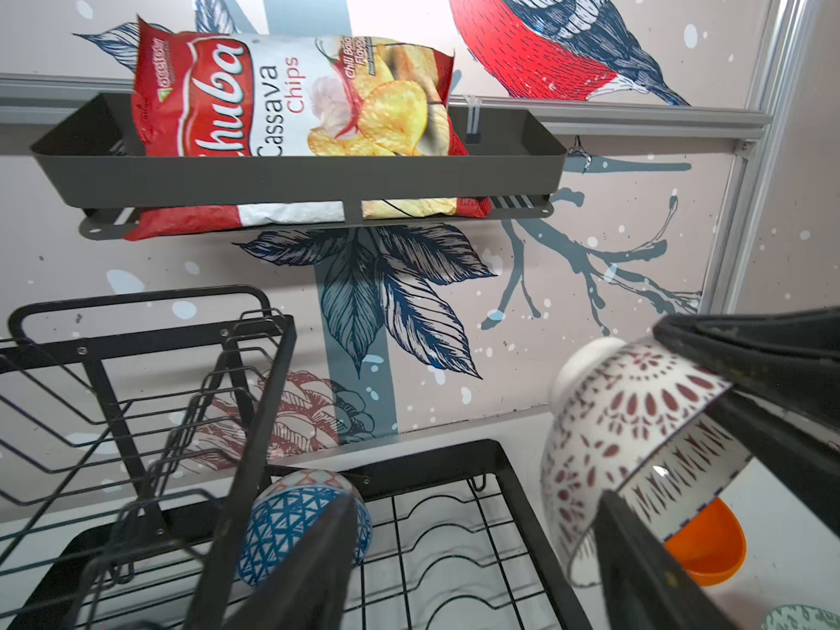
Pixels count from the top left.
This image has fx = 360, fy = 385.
Determine if the end effector, advanced 21 centimetres along its pointing direction, would still be short of the plain orange bowl at (707, 549). True or false? False
Does the blue triangle-patterned bowl at (294, 520) lie on the left-hand or right-hand side of the gripper? Left
does the tool need to go right to center on the plain orange bowl at (707, 549)
True or false? True
By how much should the gripper move forward to bring its tips level with the blue triangle-patterned bowl at (294, 520)? Approximately 13.1 centimetres
